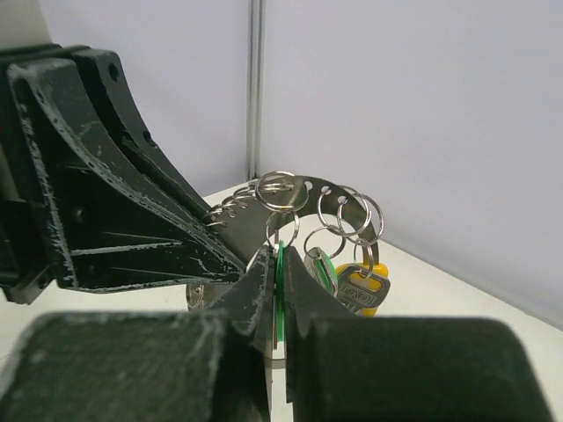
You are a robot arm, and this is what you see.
Which has the lower depth value, the spot at pixel <508, 71> or the spot at pixel <315, 212>?
the spot at pixel <315, 212>

Work out how far the spot at pixel <315, 212> is from the spot at pixel <508, 71>. In cm, please.
55 centimetres

Quick one: depth of the spot at pixel <153, 166> in cm?
16 centimetres

Quick one: depth of the spot at pixel <460, 255> in cm?
67 centimetres

Which one is deeper in the image, the spot at pixel <150, 66> or the spot at pixel <481, 89>?
the spot at pixel <150, 66>

Estimate how far from the lens the spot at pixel <441, 76> is. In cm, please.
59 centimetres

Kindly provide the distance between the spot at pixel <153, 166> and the spot at pixel <481, 89>. In cm, please.
59 centimetres

